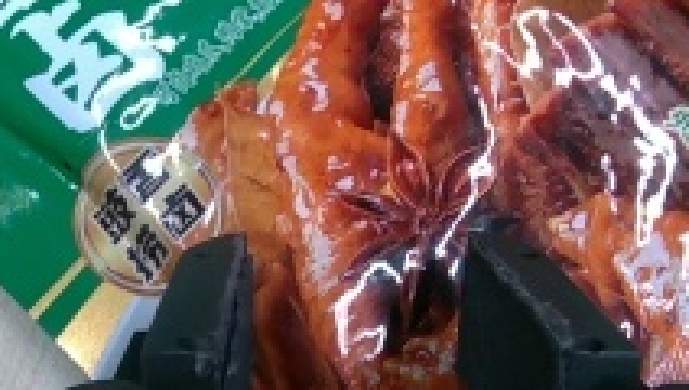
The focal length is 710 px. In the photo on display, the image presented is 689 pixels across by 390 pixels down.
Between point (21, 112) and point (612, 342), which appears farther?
point (21, 112)

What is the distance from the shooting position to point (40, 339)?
112mm

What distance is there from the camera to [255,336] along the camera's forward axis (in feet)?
0.35

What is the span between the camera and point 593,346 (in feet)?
0.23

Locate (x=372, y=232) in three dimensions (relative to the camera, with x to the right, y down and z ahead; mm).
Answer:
(4, 6, 115)

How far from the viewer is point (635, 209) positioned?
0.12 meters

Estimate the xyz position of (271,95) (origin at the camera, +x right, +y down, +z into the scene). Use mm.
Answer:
(-13, -17, 122)

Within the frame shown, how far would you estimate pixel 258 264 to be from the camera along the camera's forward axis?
0.11 m

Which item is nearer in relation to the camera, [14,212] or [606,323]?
[606,323]

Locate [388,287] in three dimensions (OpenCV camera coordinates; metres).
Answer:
(0.007, 0.015, 0.111)

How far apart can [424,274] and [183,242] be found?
0.04 metres

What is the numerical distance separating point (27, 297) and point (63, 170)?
2.2 centimetres

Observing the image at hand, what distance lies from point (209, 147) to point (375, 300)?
3.7 cm

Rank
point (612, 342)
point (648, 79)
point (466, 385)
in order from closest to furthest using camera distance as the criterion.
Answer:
point (612, 342) → point (466, 385) → point (648, 79)

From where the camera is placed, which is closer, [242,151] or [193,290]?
[193,290]

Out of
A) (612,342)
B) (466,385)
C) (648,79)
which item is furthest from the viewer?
(648,79)

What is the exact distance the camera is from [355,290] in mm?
111

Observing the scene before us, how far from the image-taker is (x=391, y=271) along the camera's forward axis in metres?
0.11

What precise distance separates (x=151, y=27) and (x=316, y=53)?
0.03 meters

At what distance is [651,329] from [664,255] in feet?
0.04

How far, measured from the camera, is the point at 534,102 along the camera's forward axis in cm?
12.7

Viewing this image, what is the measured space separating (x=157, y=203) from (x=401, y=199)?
0.04 m

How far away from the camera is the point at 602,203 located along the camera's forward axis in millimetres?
123
